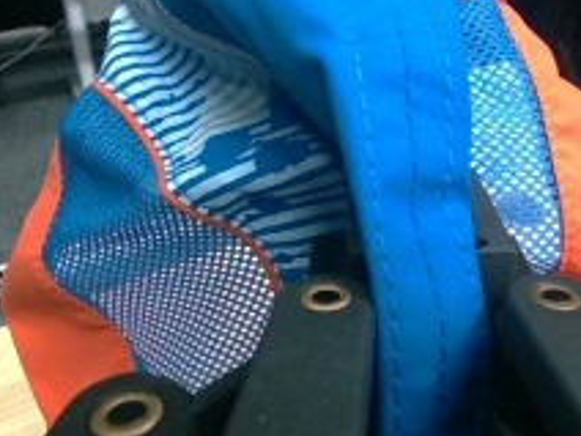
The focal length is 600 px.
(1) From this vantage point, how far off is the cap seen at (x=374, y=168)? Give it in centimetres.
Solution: 7.9 centimetres
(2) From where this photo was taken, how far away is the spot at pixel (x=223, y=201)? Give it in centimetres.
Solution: 10.8 centimetres
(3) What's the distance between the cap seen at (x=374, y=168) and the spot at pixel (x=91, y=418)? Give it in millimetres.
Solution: 44 millimetres
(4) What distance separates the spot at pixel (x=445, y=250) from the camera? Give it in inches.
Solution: 3.1 inches
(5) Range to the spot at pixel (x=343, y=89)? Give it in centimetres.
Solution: 8.1 centimetres
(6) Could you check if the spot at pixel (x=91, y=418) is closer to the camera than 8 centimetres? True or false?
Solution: True
